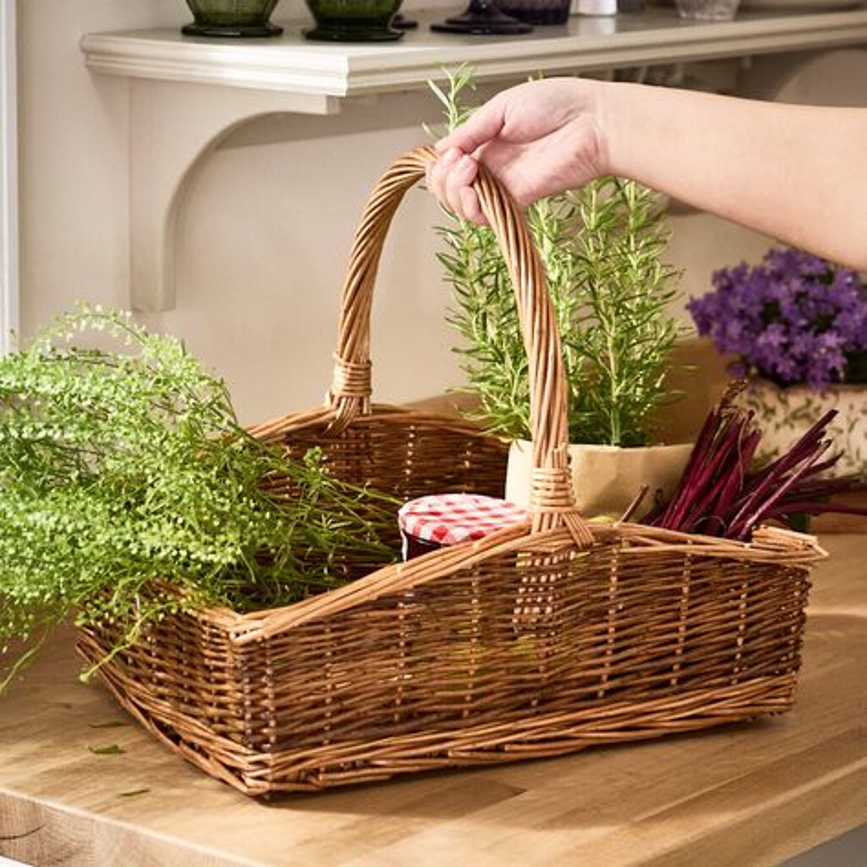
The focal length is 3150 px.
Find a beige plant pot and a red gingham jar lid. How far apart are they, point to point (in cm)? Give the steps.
Beige plant pot: pixel (606, 474), depth ≈ 204.7 cm
Red gingham jar lid: pixel (456, 518), depth ≈ 188.7 cm
Difference across the image ≈ 10.2 cm
Depth difference = 204.7 - 188.7 = 16.0 cm
Straight-line distance = √(difference across the image² + depth difference²) = √(10.2² + 16.0²) = 19.0 cm
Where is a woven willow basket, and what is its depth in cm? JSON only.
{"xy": [469, 604], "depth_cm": 178.2}
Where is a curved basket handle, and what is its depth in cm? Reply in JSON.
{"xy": [529, 317], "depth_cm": 178.5}
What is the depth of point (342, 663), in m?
1.76
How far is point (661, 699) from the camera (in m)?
1.88
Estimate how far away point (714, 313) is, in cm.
260.5
